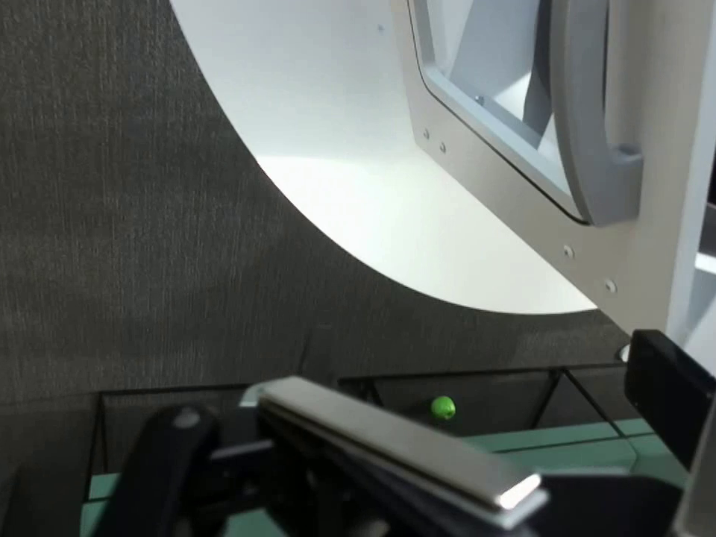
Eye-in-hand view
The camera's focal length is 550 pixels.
which one closer to camera, the spot at pixel x=107, y=27 or the spot at pixel x=109, y=277?
A: the spot at pixel x=107, y=27
B: the spot at pixel x=109, y=277
A: the spot at pixel x=107, y=27

The spot at pixel x=188, y=218 is how far from the camera?
A: 0.68m
B: 1.34m
B: 1.34m

Report the depth value at the spot at pixel x=534, y=426.
A: 3.17m
B: 2.18m
B: 2.18m

How much more distant from the viewpoint is the spot at pixel x=189, y=257 than the spot at pixel x=101, y=107?
A: 1.11m
B: 0.52m
C: 0.24m
C: 0.24m

In this photo, does the spot at pixel x=5, y=473 lie less than 3m from the point the shot was taken from?
A: No
B: Yes
B: Yes

I'm wondering how far the spot at pixel x=534, y=426 is from the spot at pixel x=5, y=473.
A: 0.93m
B: 3.55m
C: 6.94m
D: 1.82m
D: 1.82m

